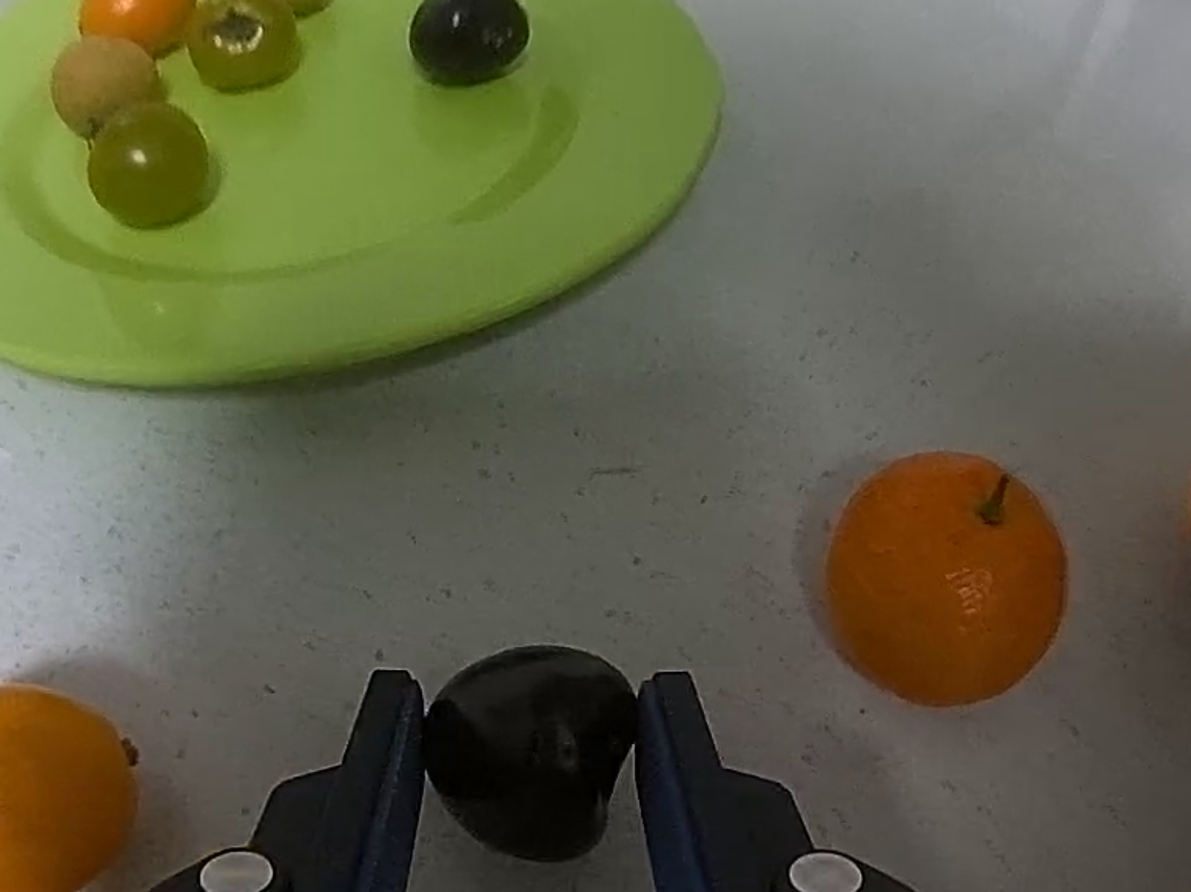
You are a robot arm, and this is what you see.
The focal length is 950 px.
Scanning upward from the bottom edge of the image, which of the larger orange @ <945, 578> or the dark fruit @ <526, 737> do you hit first?
The dark fruit
In a horizontally mirrored copy of this shot, the larger orange @ <945, 578> sits on which side of the dark fruit @ <526, 737>, right or left?
Left
If the dark fruit @ <526, 737> tows the larger orange @ <945, 578> behind it, which way is the pair heading in the image, right or left?
Left
